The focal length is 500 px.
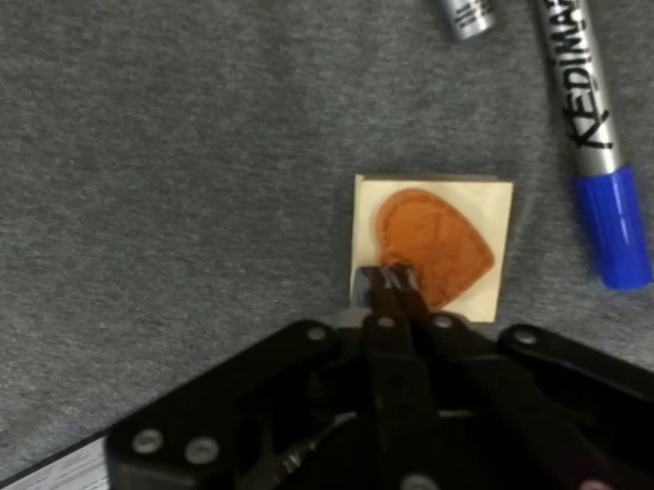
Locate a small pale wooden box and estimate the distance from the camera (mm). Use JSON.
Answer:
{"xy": [494, 203], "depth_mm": 173}

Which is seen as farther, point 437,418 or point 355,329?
point 355,329

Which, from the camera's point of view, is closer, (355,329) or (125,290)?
(355,329)

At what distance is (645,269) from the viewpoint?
0.625ft

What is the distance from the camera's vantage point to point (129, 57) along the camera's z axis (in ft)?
0.561

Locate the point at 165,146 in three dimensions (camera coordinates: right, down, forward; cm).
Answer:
(-5.9, -3.6, 18.0)

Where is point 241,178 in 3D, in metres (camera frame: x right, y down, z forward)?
(-0.032, -0.025, 0.185)

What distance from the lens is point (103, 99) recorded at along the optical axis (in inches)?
6.85

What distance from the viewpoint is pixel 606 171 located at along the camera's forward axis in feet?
0.588

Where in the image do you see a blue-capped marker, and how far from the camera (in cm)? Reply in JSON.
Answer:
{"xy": [612, 224], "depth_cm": 18.5}

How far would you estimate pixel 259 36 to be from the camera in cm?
17.2

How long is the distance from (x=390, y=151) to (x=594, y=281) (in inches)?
3.88

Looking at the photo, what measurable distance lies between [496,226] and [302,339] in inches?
3.57

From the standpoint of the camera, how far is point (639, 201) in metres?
0.198

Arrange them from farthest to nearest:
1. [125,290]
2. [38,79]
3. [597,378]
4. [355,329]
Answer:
[125,290] > [38,79] > [355,329] > [597,378]

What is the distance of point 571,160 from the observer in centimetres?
19.1

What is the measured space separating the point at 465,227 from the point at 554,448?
0.327ft

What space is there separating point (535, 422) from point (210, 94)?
0.474 feet

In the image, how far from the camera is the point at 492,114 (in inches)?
7.25
